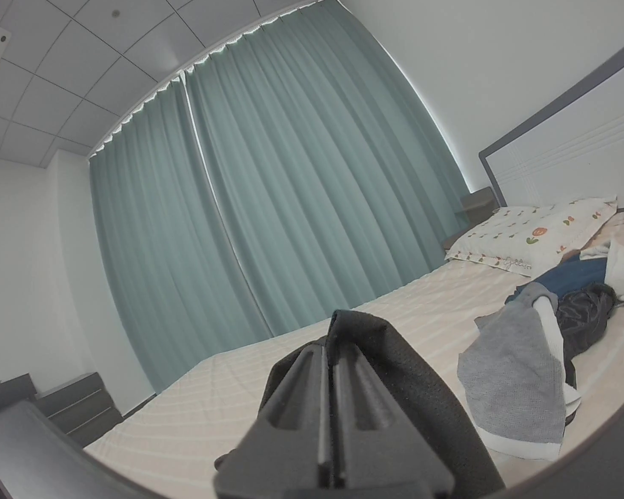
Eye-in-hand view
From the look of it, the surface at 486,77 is 2 feet from the camera.
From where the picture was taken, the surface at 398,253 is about 5 feet away.
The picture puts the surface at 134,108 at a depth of 6 feet.
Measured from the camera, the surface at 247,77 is 5 feet away.
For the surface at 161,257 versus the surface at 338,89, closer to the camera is the surface at 338,89.
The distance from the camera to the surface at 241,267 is 5 feet.
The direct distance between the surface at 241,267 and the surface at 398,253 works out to 4 feet.
